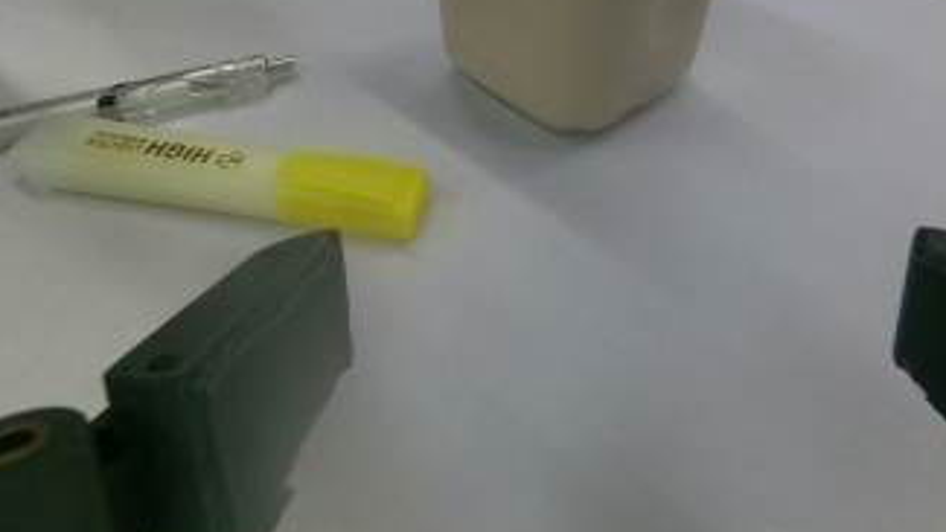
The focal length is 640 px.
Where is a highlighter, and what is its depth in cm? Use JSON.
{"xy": [359, 193], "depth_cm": 17.9}
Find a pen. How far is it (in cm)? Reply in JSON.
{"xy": [170, 94], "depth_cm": 21.5}
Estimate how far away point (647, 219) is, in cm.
20.1
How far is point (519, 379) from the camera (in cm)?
15.8
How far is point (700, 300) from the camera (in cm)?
18.0
